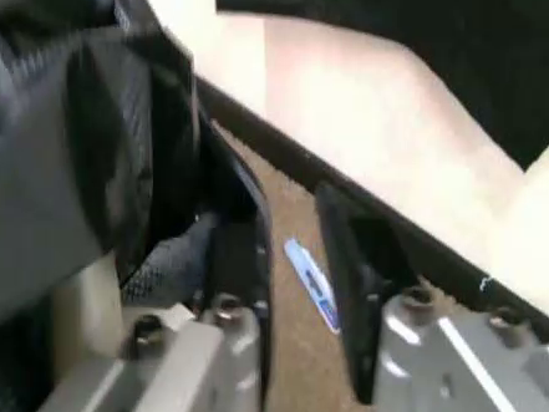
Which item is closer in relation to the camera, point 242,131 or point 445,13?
point 445,13

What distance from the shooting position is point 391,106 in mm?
395

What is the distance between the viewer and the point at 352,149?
457mm

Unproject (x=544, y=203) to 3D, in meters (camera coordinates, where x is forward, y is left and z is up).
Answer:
(0.355, -0.228, 0.002)

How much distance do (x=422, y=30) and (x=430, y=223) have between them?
17.1 cm

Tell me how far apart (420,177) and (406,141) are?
0.034 metres

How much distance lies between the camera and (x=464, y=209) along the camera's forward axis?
1.335ft

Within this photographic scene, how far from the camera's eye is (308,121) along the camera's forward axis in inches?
18.85

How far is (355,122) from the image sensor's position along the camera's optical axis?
0.434m

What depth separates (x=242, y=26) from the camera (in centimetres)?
46.9

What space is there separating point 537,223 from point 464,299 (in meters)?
0.120

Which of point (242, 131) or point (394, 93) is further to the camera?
point (242, 131)

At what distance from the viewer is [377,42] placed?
37.0 cm

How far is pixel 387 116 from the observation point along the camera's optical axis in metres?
0.405

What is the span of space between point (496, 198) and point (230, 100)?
1.083 ft

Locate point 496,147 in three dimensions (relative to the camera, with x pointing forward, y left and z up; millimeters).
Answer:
(355, -188, 37)

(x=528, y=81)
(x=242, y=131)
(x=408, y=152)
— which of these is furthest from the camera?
(x=242, y=131)

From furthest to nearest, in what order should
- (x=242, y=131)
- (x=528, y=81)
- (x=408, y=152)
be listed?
(x=242, y=131), (x=408, y=152), (x=528, y=81)

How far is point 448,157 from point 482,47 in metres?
0.106

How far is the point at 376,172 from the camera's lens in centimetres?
45.3

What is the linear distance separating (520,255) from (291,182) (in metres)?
0.273

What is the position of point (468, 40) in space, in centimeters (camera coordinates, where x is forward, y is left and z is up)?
(29.9, -13.9, 8.9)

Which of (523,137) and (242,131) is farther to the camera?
(242,131)
